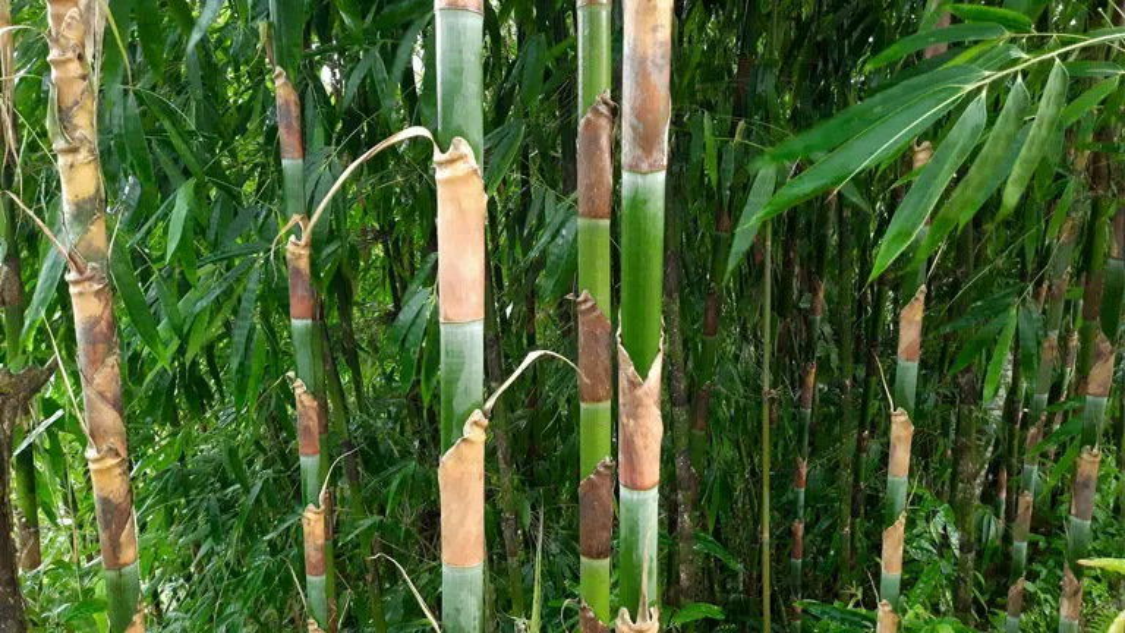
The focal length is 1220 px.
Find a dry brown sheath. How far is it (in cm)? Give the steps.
Location: (460, 233)
Endpoints: (457, 138), (463, 321)
Apparent size = √((463 - 457)² + (321 - 138)²) = 183 px
Actual size ≈ 23.0 cm
Depth = focal length × actual size / apparent size = 1220 × 23.0 / 183 = 153.3 cm
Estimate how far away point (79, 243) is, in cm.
164.5
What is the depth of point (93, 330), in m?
1.67
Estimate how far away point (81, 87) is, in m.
1.61
